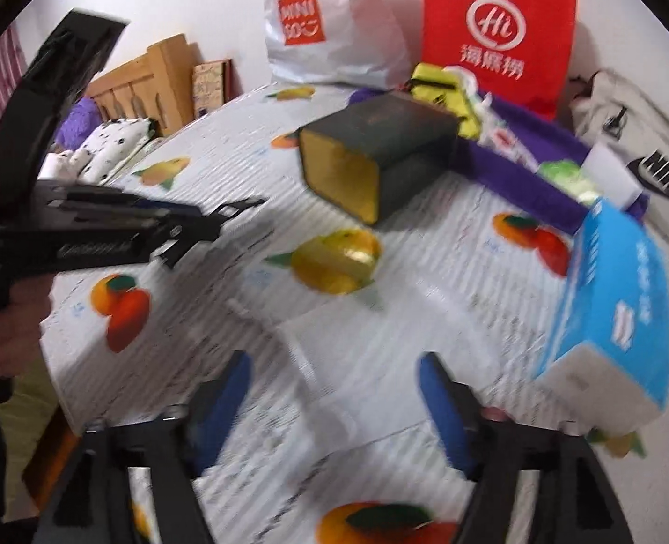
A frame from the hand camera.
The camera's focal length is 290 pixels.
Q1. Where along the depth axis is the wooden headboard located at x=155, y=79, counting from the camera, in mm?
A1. about 633mm

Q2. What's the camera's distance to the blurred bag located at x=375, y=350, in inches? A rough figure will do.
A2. about 6in

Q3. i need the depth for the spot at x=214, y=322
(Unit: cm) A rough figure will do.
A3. about 17cm

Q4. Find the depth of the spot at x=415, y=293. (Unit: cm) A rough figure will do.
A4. about 17cm

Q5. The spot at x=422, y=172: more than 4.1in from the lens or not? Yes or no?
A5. yes

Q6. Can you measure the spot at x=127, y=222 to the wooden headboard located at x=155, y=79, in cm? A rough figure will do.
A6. about 94cm

